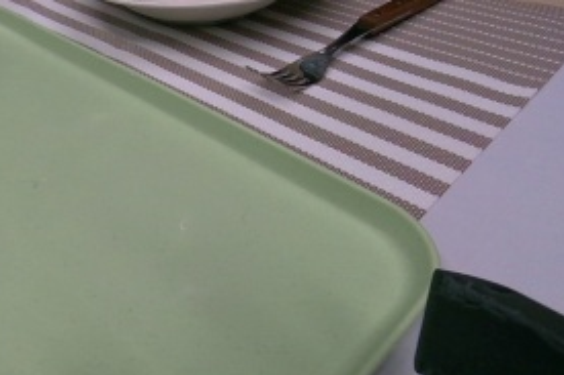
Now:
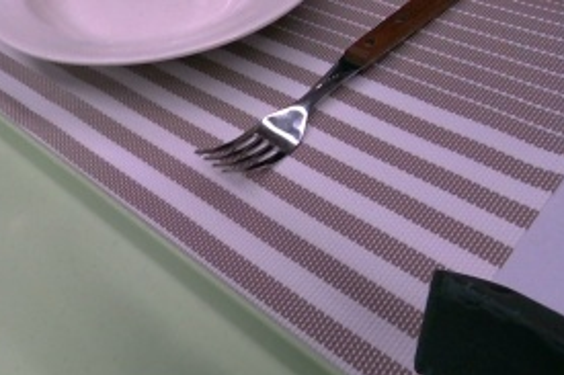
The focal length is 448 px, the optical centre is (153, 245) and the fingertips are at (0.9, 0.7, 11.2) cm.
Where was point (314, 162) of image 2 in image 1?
[335, 88]
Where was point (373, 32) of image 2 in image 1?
[380, 7]
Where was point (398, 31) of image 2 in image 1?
[399, 11]
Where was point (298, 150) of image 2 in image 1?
[321, 81]
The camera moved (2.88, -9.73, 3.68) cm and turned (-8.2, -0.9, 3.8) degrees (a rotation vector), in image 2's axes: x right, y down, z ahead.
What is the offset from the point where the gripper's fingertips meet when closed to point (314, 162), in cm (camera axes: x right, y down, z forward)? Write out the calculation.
Same point in image 1: (335, 88)
Lens distortion: small
With the camera's turn undone = (335, 88) rotated by (8.2, 0.9, -3.8) degrees = (342, -3)
Shift in y = -3 - 162 = -165 px
Pixels from centre = -3 - 245 = -248 px
Depth = (focal length * move down - pixels from centre * move ahead) / shift = (448 * (-9.73) - (-248) * 3.68) / (-165) = (-4359.04 - (-912.64)) / (-165) = -3446.4 / (-165) = 20.9 cm
Right of the camera = (x - centre x) * depth / focal length = (314 - 153) * 20.9 / 448 = 7.5 cm
Down from the camera = (y - centre y) * depth / focal length = (162 - 245) * 20.9 / 448 = -3.9 cm
Offset = (right, down, depth) - fingertips = (7.5, -3.9, 20.9) - (0.9, 0.7, 11.2) = (6.6, -4.6, 9.7) cm
Would closing now pinch that exact spot? no
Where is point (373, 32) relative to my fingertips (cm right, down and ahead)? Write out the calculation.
Same point in image 1: (380, 7)
Lens distortion: small
With the camera's turn undone = (380, 7) rotated by (8.2, 0.9, -3.8) degrees = (391, -102)
Shift in y = -102 - 32 = -134 px
Pixels from centre = -102 - 245 = -347 px
Depth = (focal length * move down - pixels from centre * move ahead) / shift = (448 * (-9.73) - (-347) * 3.68) / (-134) = (-4359.04 - (-1276.96)) / (-134) = -3082.08 / (-134) = 23.0 cm
Right of the camera ~ 11.5 cm
Down from the camera ~ -11.1 cm
Offset = (right, down, depth) - fingertips = (11.5, -11.1, 23.0) - (0.9, 0.7, 11.2) = (10.6, -11.8, 11.8) cm
Would closing now pinch that exact spot? no
